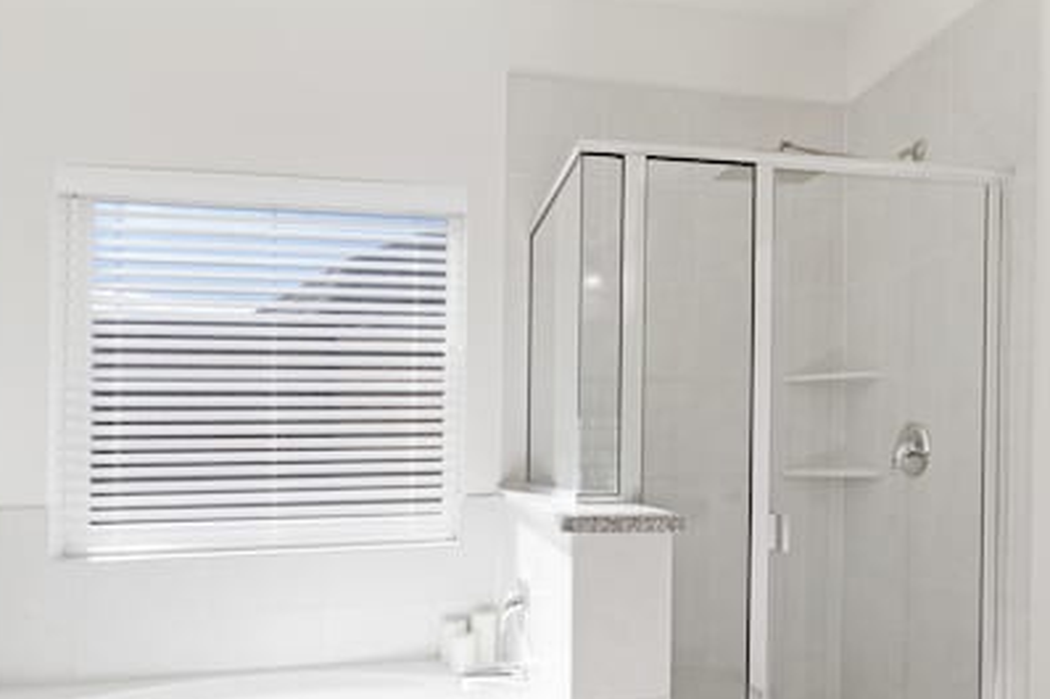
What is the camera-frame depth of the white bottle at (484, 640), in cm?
252.8
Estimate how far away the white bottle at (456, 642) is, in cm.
253.1
